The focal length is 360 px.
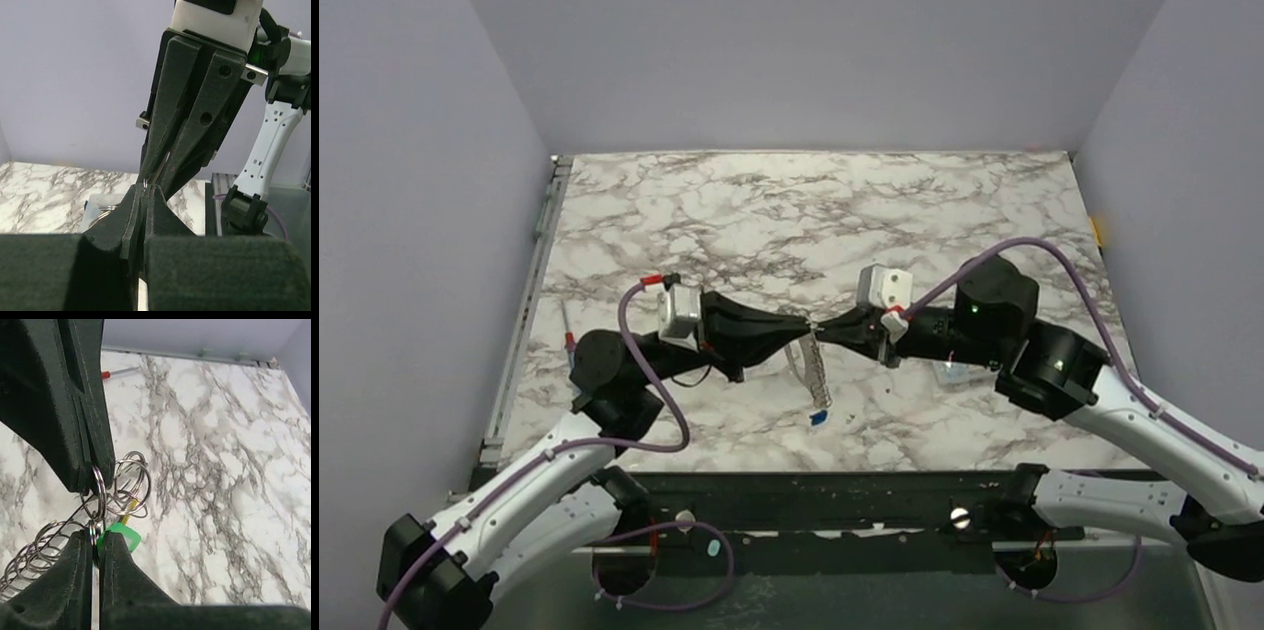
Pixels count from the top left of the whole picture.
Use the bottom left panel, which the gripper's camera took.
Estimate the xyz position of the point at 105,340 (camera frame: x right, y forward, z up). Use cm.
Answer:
(-10.7, 77.2, 28.5)

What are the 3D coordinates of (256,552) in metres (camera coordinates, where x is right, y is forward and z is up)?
(0.161, 0.591, -0.126)

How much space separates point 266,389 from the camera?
839 millimetres

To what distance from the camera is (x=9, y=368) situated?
0.472 feet

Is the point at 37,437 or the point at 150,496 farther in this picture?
the point at 150,496

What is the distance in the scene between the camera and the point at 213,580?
0.535m

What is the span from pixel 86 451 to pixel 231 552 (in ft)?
1.596

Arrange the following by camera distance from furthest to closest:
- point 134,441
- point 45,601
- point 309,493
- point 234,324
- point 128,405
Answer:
point 234,324, point 309,493, point 128,405, point 134,441, point 45,601

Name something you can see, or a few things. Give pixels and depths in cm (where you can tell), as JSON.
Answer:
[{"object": "keyring", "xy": [100, 483]}, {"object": "red-and-blue pen", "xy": [123, 371], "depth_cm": 69.9}]

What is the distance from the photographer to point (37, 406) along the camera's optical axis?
139 mm

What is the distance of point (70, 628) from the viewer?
0.243ft

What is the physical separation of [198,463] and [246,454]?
4.43 inches

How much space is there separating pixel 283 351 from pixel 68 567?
0.949 metres

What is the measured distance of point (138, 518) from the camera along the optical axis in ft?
1.785

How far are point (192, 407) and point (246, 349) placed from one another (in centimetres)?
28.8

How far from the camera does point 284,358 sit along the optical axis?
923mm

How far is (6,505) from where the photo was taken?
479 millimetres

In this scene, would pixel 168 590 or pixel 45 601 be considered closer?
pixel 45 601
